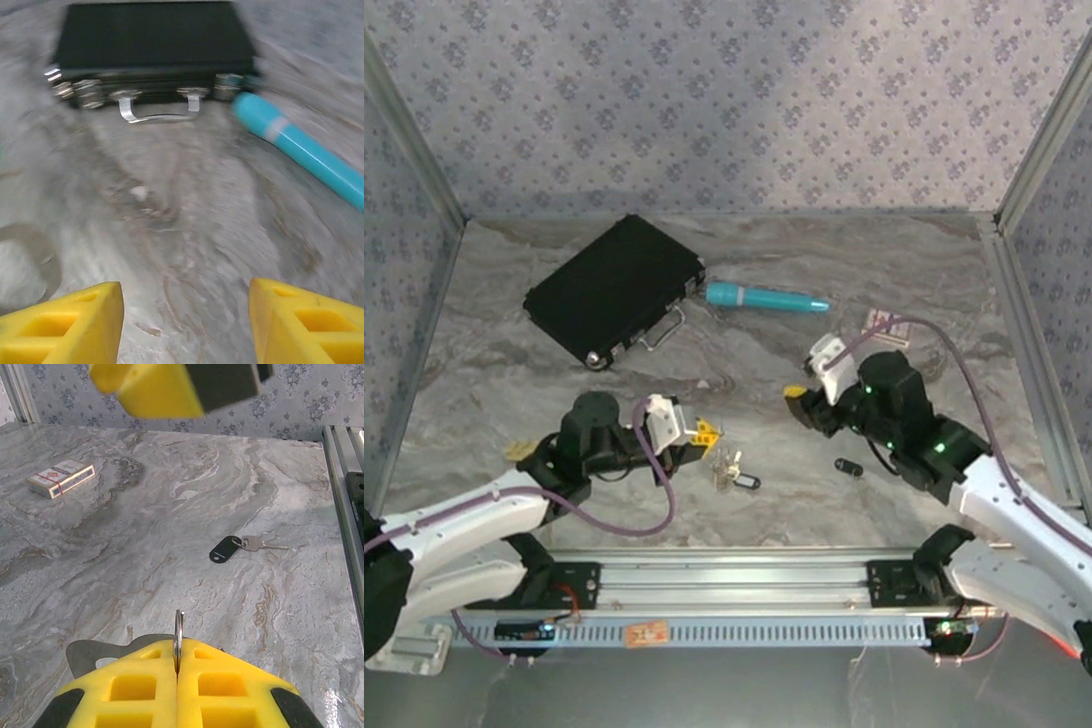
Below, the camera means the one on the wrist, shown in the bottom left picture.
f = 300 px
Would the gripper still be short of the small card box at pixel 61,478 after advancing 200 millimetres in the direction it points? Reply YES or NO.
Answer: YES
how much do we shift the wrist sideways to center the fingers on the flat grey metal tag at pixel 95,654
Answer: 67 millimetres to the left
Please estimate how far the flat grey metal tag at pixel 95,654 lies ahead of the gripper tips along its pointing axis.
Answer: 120 millimetres
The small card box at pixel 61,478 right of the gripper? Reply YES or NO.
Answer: NO
